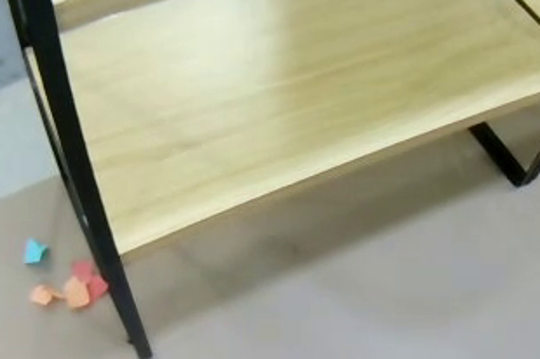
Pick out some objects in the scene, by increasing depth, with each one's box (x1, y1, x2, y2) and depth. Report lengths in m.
orange paper scrap: [64, 277, 91, 310]; 0.504 m
blue paper scrap: [24, 239, 49, 265]; 0.515 m

